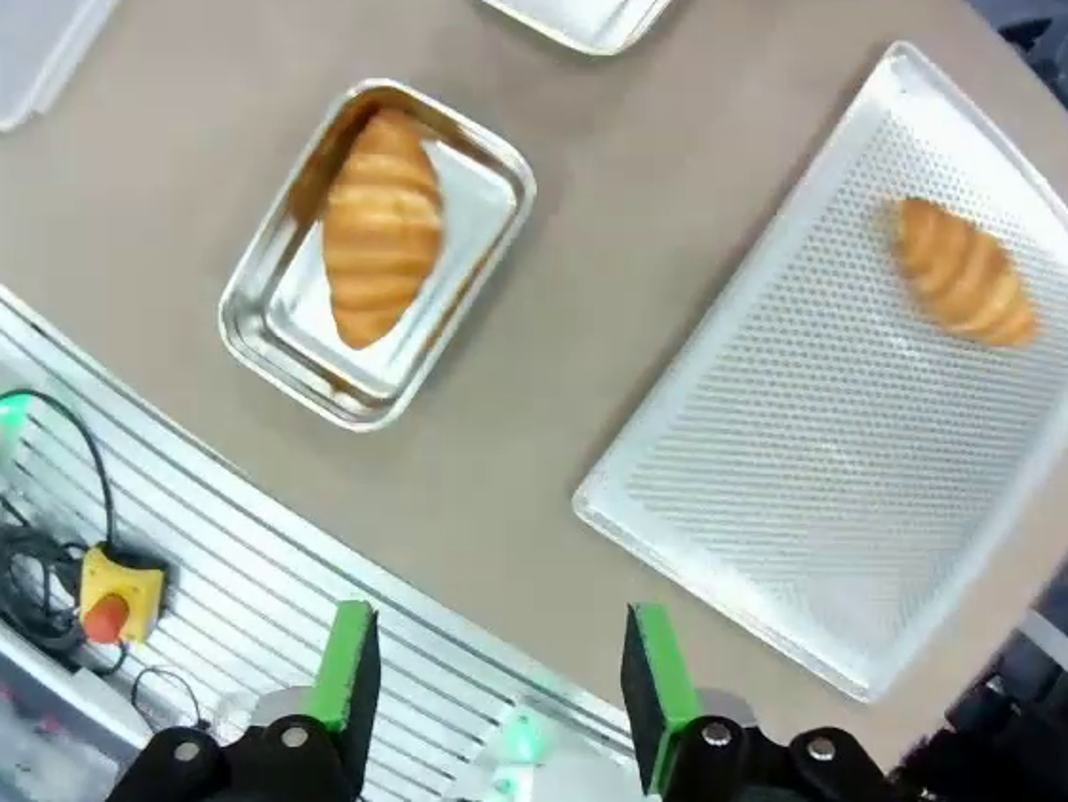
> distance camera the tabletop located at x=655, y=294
That's 424 millimetres.
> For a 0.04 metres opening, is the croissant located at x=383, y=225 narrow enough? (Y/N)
N.
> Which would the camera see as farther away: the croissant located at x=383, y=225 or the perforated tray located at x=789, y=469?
The perforated tray is further away.
